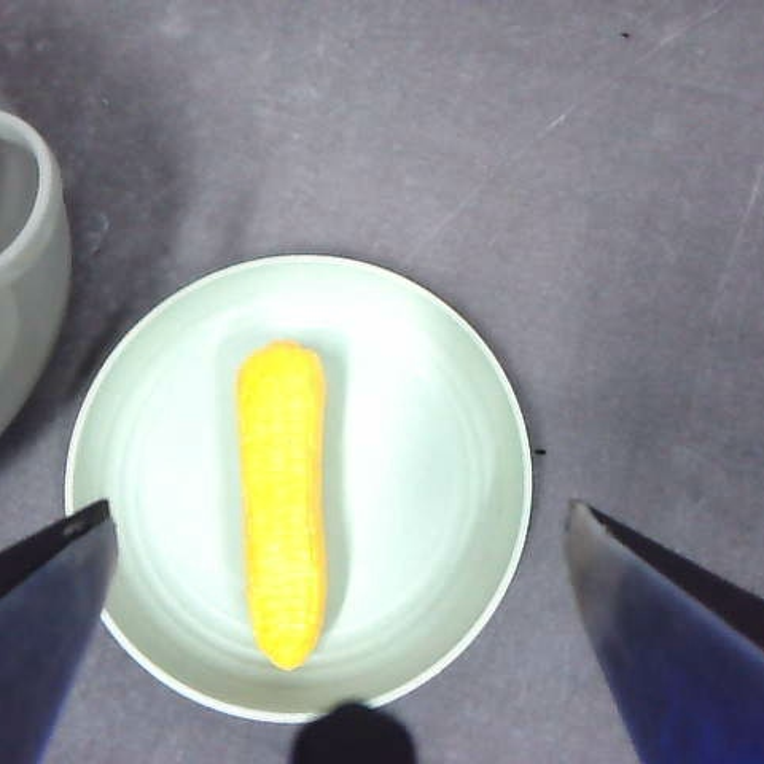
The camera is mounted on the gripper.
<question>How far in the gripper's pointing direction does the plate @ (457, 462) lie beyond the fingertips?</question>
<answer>The approach depth from the fingertips to the plate @ (457, 462) is about 176 millimetres.</answer>
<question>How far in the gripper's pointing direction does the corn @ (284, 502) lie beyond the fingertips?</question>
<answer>The approach depth from the fingertips to the corn @ (284, 502) is about 138 millimetres.</answer>
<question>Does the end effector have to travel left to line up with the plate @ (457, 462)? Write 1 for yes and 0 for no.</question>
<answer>0</answer>
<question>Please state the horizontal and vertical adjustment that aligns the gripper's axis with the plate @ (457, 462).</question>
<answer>To center the plate @ (457, 462) on the tool axis, the gripper moves 53 millimetres to the right and 81 millimetres down.</answer>
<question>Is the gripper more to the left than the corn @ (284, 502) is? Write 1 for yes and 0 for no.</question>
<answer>0</answer>
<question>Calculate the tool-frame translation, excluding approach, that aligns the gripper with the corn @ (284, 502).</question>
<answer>To line the gripper up with the corn @ (284, 502) in its own frame, it should move 23 millimetres to the left and 79 millimetres down.</answer>
